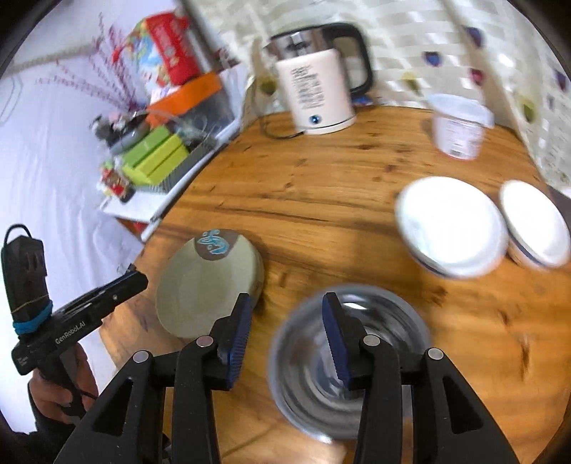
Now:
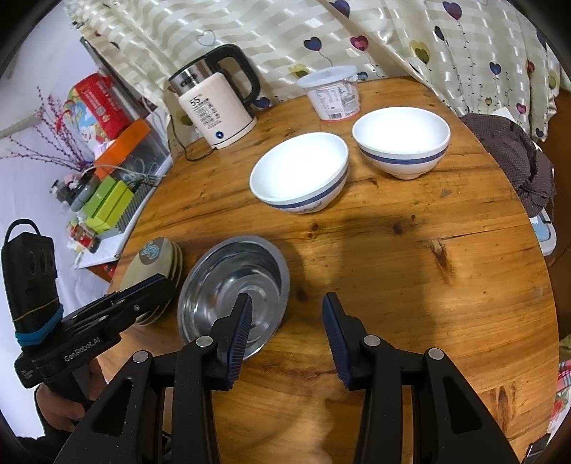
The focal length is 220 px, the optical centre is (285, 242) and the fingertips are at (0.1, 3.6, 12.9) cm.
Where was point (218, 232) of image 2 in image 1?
[316, 250]
